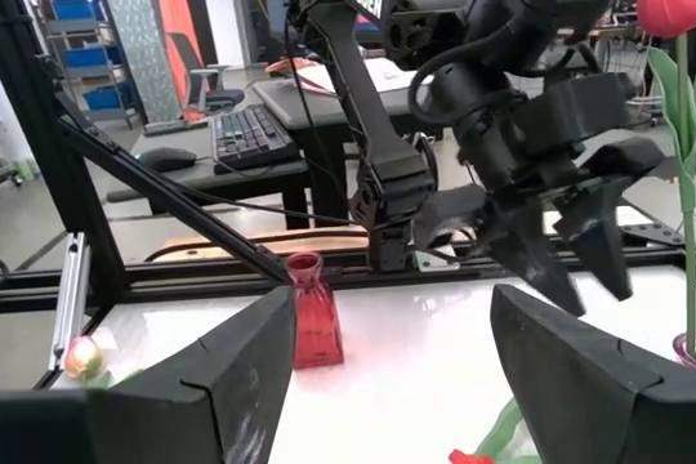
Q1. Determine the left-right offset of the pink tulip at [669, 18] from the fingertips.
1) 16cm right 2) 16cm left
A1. 1) 16cm right

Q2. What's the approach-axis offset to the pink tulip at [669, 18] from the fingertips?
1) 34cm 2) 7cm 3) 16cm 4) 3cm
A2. 3) 16cm

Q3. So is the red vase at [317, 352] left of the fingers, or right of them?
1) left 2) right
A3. 1) left

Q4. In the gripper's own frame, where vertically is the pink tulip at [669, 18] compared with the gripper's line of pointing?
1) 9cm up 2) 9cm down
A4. 1) 9cm up

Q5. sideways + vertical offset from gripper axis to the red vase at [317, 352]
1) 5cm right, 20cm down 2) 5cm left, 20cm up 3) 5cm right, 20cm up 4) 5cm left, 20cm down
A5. 4) 5cm left, 20cm down

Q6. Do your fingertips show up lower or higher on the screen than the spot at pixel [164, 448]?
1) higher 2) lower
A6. 1) higher

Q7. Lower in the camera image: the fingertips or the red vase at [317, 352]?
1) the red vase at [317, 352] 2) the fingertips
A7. 1) the red vase at [317, 352]

